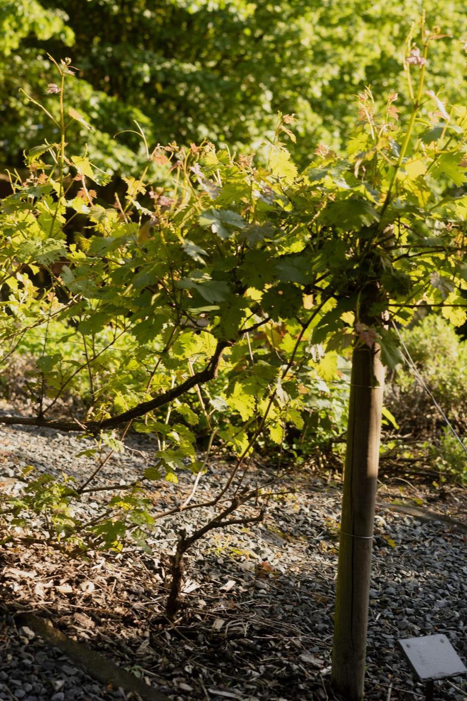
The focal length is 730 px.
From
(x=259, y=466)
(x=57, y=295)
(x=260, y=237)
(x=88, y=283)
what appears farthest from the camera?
(x=259, y=466)

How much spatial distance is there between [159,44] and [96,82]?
1378 millimetres

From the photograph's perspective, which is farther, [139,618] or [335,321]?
[139,618]

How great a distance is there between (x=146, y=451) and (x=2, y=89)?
8.05 m

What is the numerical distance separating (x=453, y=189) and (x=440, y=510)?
3219mm

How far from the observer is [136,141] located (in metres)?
11.3

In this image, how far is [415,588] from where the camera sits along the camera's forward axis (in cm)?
333

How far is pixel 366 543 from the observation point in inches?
88.5

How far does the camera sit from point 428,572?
3556 mm

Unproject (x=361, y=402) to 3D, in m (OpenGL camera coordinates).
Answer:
(0.39, -0.16, -2.22)

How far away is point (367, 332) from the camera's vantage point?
185cm

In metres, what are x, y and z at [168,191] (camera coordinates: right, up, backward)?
(-0.19, 0.47, -2.18)

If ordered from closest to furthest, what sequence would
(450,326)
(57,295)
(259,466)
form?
1. (57,295)
2. (259,466)
3. (450,326)

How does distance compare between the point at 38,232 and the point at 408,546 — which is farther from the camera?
the point at 408,546

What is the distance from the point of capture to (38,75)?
418 inches

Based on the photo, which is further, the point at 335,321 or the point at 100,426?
the point at 100,426

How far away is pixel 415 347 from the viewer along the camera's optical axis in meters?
7.62

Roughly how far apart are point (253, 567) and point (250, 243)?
178 centimetres

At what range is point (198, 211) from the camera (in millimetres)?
2011

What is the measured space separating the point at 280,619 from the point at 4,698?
1.12 meters

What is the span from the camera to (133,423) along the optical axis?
3056 mm

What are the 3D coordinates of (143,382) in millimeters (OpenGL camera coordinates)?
(-366, -130, -2964)

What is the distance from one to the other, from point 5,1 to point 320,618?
8.99 metres
